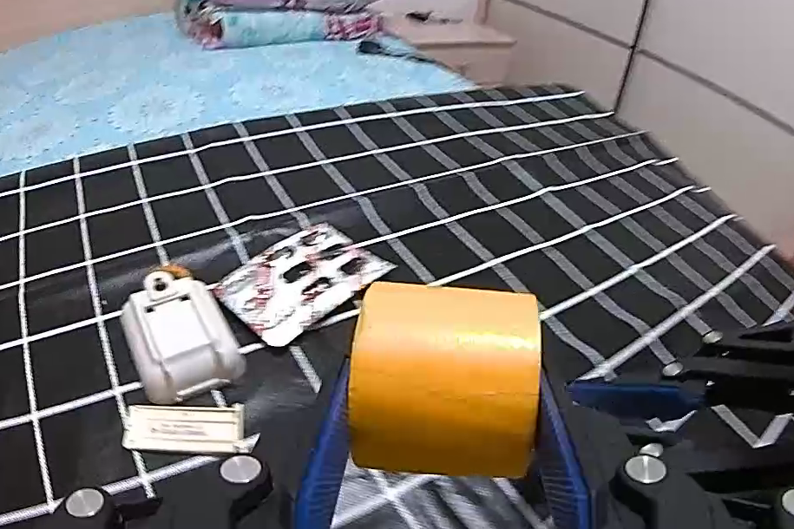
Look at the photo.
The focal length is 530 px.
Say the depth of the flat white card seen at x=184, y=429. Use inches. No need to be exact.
The camera is 8 in from the flat white card seen at x=184, y=429.
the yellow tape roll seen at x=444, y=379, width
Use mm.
Maybe 39 mm.
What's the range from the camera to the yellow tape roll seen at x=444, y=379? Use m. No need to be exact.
Its depth is about 0.11 m.
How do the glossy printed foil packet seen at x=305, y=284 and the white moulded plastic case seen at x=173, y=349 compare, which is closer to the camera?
It looks like the white moulded plastic case is nearer.
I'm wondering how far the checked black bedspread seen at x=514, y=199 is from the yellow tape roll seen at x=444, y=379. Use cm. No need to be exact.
Somewhere around 32 cm.
